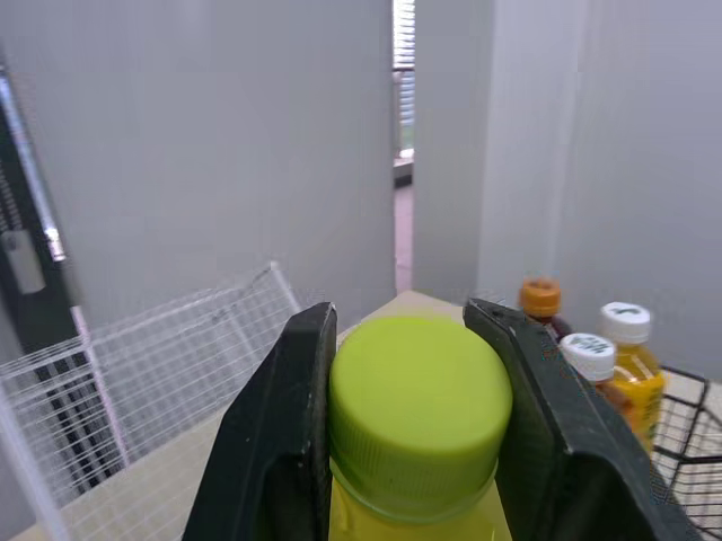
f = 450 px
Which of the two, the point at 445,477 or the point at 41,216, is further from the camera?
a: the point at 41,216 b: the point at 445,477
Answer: a
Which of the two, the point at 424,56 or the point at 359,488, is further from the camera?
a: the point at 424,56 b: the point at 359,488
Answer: a
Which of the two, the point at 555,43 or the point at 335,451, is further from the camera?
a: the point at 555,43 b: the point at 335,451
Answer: a
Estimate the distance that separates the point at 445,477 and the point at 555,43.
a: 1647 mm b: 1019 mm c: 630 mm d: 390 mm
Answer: b
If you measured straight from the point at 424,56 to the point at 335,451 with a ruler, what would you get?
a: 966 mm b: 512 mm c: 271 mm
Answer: a
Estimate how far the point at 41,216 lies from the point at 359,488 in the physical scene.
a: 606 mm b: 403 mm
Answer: a
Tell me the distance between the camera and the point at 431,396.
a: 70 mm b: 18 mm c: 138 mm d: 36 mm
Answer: a
